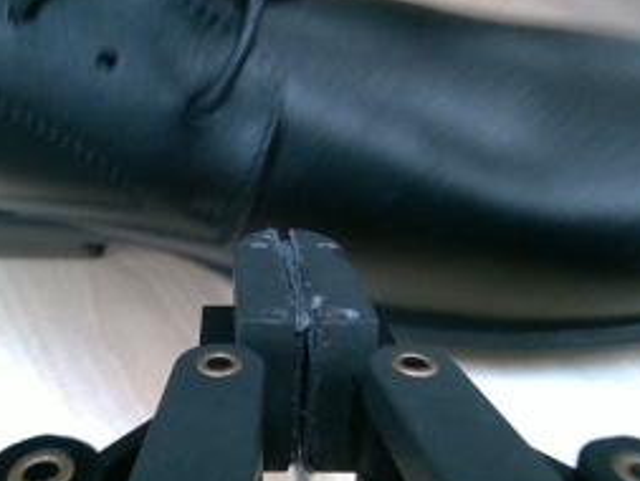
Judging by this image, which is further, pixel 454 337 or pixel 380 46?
pixel 454 337

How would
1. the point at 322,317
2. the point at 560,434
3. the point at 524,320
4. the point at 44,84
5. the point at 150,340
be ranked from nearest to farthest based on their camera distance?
the point at 322,317
the point at 44,84
the point at 524,320
the point at 560,434
the point at 150,340

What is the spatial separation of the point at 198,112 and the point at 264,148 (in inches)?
0.58

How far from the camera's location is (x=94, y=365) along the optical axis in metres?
0.168

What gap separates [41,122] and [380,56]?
0.067 meters

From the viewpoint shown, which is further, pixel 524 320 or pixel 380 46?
pixel 524 320

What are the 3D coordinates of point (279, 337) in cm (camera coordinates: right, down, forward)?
(-0.6, 1.4, 7.7)

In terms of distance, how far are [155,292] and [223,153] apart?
84mm

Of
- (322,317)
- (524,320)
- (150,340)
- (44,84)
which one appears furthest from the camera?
(150,340)

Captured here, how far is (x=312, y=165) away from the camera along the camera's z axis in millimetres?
99

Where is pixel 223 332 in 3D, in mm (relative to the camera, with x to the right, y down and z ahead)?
(-15, 14, 84)

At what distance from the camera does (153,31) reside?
0.100 metres

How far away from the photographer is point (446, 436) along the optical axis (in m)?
0.062

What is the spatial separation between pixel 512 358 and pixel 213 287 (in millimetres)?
89

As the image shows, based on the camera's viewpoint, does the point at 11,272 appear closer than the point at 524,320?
No

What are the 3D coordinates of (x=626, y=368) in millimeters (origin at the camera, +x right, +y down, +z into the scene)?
(78, 33, 154)

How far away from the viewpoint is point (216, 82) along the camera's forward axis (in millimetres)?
102

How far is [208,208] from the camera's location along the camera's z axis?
93mm

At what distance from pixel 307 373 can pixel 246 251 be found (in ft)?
0.078

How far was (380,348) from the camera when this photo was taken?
0.079 meters

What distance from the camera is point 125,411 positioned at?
0.161 metres

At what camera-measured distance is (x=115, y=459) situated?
0.058 m

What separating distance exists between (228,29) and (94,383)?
12.5 cm
